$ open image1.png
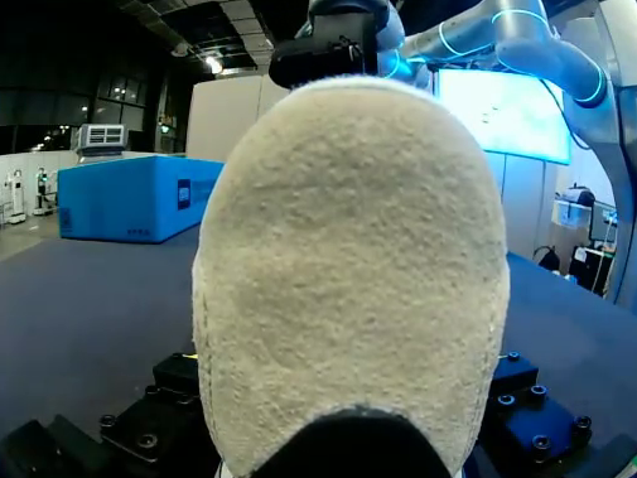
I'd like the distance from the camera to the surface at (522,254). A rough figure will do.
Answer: 2.0 m.
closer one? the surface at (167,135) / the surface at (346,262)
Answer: The surface at (346,262).
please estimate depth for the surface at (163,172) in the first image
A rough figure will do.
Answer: 0.4 m.
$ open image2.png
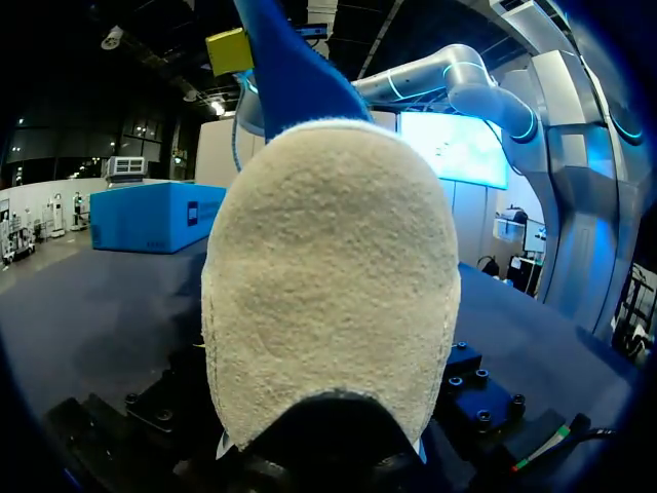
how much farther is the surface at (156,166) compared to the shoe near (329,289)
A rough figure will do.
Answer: 4.1 m.
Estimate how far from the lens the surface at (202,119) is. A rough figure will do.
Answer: 4.5 m.
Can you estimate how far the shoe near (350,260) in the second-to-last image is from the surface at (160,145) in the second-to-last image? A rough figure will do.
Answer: 6.4 m.
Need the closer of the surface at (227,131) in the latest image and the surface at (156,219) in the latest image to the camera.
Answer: The surface at (156,219) in the latest image.
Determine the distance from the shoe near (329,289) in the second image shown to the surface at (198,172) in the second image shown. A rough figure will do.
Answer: 3.0 m.
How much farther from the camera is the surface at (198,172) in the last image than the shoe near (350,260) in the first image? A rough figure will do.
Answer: 2.3 m.
